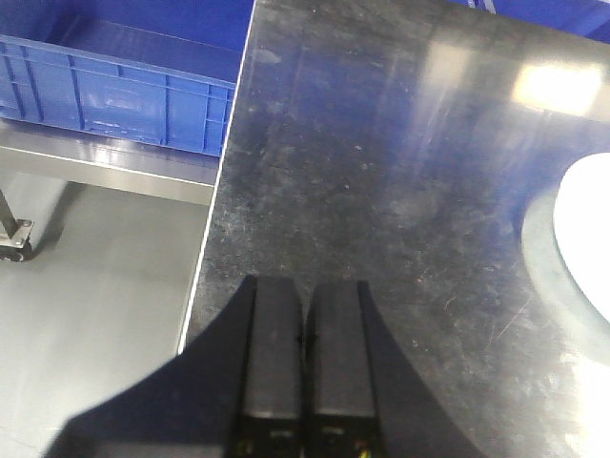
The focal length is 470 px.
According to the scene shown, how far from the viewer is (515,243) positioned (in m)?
0.30

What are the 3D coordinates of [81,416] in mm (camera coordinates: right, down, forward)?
(-29, 28, 63)

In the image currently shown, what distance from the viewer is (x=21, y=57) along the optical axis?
661 mm

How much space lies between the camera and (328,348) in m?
0.09

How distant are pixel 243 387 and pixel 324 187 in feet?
0.75

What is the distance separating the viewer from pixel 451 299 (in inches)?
10.59

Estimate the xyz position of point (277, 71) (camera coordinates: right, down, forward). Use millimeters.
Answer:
(-15, -106, 362)

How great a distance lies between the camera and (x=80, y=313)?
3.423 ft

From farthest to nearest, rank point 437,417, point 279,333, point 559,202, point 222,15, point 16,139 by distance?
point 222,15 > point 16,139 > point 559,202 > point 279,333 > point 437,417

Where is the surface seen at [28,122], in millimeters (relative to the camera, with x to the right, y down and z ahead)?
(-446, -142, 781)

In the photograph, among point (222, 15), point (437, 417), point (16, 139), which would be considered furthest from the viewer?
point (222, 15)

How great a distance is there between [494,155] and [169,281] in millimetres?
933

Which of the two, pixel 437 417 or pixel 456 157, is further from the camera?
pixel 456 157

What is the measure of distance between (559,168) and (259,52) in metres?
0.25

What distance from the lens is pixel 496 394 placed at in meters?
0.24

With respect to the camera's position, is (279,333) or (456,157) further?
(456,157)

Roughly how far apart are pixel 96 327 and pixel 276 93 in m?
0.88

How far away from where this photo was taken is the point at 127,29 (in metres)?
1.01

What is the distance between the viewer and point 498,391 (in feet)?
0.78

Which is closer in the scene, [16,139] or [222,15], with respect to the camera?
[16,139]

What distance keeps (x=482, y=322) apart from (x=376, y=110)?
0.17 metres

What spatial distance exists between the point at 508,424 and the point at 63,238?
113.5 cm

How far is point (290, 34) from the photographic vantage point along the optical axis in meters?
0.39
